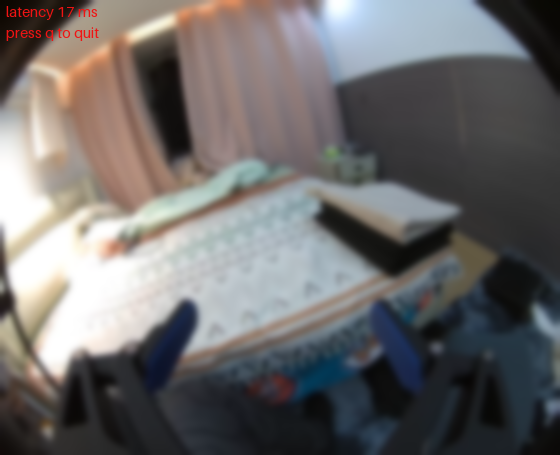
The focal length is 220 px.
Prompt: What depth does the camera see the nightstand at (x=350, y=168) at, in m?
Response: 1.70 meters.

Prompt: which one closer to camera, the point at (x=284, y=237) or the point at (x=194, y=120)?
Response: The point at (x=284, y=237).

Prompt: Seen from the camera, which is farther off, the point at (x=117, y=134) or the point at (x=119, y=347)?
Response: The point at (x=117, y=134).

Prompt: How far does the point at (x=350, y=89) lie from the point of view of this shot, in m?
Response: 1.63 meters.

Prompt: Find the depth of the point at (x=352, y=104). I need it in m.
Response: 1.72 meters.

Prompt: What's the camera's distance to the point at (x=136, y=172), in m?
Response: 1.59 meters.

